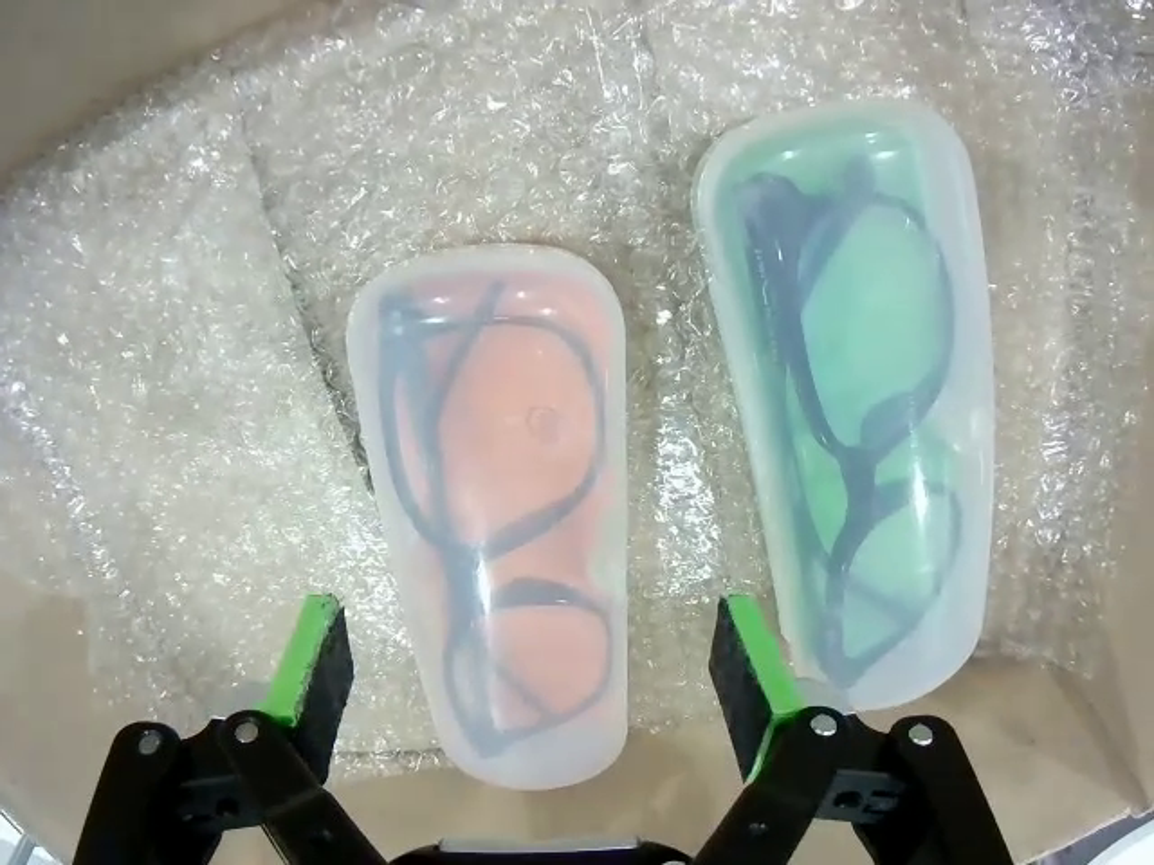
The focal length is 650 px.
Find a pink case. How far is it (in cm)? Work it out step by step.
Location: (496, 523)
Edge pixels: (383, 520), (627, 514)
Apparent span = sqrt((627 - 383)^2 + (520 - 514)^2) = 244 px
True span: about 6.6 cm
Distance from the camera = focal length * true span / apparent span = 650 * 6.6 / 244 = 17.6 cm
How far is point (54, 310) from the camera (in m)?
0.154
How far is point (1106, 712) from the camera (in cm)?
15.6
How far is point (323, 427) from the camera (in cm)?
17.1
